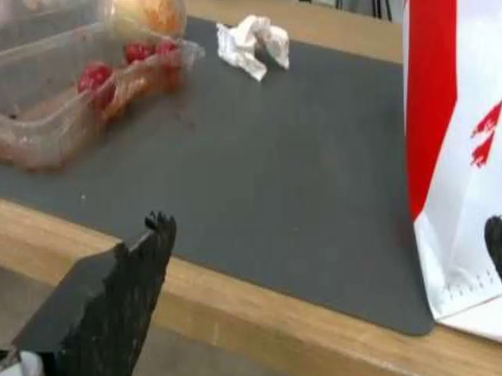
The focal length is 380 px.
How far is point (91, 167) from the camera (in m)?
0.267
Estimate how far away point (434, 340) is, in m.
0.205
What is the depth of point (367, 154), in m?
0.335
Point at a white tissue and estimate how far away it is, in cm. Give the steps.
Position in the image: (236, 41)
Edges: (217, 49), (288, 47)
Apparent span = √((288 − 217)² + (49 − 47)²) = 71 px
True span ≈ 8.1 cm
Distance from the camera = focal length × true span ÷ apparent span = 380 × 8.1 ÷ 71 = 43.4 cm
